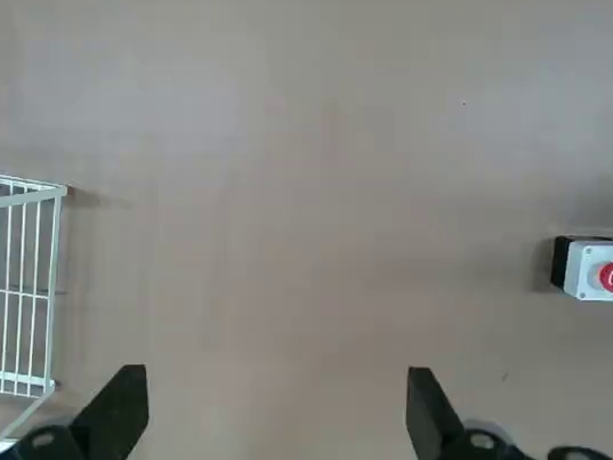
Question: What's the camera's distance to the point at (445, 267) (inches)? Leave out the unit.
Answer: 24

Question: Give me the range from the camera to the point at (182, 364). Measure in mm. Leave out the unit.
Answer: 647

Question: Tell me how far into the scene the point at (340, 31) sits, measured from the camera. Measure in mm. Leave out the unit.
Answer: 564

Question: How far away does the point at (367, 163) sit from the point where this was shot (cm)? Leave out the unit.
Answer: 59

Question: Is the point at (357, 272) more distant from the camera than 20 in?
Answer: Yes.

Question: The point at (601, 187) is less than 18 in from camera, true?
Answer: No.

